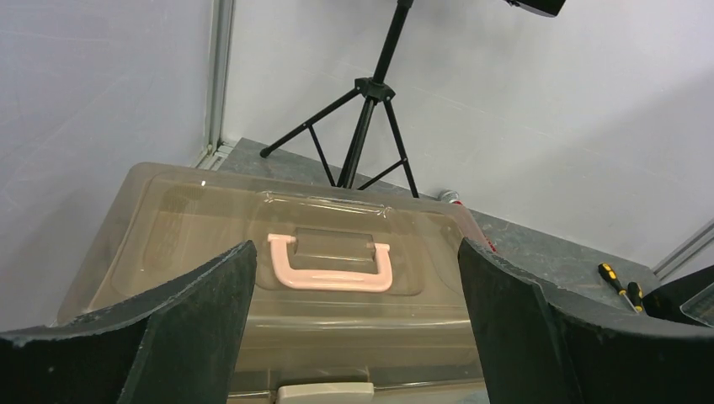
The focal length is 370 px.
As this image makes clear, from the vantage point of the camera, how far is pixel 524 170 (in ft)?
2.73

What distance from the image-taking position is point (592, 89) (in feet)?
2.35

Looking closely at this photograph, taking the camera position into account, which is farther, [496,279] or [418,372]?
[418,372]

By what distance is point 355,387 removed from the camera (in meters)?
0.33

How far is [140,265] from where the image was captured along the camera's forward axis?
279 millimetres

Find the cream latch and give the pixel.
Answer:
[325,391]

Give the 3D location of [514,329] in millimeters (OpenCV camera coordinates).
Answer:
(40, 33, 96)

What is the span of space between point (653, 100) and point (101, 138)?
95.4 centimetres

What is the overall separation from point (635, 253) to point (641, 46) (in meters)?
0.55

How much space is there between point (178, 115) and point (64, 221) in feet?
0.93

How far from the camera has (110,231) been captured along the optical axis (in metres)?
0.29

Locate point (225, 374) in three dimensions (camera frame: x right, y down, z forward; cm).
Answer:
(-4.3, 5.3, 11.2)

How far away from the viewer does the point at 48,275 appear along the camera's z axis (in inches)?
16.54

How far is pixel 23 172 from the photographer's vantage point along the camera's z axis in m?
0.35

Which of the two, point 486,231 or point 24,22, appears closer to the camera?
point 24,22

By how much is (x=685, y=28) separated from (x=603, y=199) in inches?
14.67

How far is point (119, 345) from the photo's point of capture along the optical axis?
0.06 metres

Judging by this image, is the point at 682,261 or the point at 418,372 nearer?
the point at 418,372
